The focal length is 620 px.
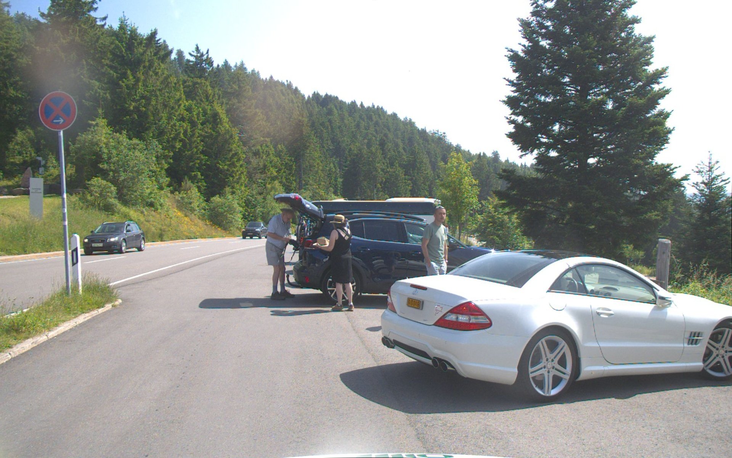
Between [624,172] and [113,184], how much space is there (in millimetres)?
43072

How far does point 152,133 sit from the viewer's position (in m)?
59.3

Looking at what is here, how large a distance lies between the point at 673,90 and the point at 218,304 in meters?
15.9

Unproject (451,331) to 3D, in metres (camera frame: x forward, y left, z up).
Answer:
(5.49, -0.71, -0.91)

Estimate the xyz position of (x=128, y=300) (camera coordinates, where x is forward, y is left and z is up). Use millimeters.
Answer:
(11311, 4475, -1309)

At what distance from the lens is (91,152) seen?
161 ft

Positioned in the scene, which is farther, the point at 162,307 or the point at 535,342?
the point at 162,307

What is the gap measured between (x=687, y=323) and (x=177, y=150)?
69.3 meters

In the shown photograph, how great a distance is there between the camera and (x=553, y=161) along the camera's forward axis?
19222 mm

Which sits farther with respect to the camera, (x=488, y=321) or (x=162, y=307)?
(x=162, y=307)

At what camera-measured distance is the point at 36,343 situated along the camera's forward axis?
7.21m

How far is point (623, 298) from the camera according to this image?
20.1ft

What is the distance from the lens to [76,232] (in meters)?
36.5

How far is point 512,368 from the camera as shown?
17.5 feet

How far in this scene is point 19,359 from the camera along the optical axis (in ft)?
21.8

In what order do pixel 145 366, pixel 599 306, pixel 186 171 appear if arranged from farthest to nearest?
pixel 186 171 > pixel 145 366 > pixel 599 306

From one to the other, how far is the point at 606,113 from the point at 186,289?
1307 centimetres

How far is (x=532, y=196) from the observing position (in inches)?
795

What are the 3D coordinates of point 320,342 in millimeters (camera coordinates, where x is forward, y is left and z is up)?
(7787, 646, -1414)

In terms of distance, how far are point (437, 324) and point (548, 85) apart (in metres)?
16.0

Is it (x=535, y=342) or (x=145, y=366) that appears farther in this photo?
(x=145, y=366)

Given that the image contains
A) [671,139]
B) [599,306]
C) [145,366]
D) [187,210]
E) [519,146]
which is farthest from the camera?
[187,210]

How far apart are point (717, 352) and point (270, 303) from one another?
7280mm
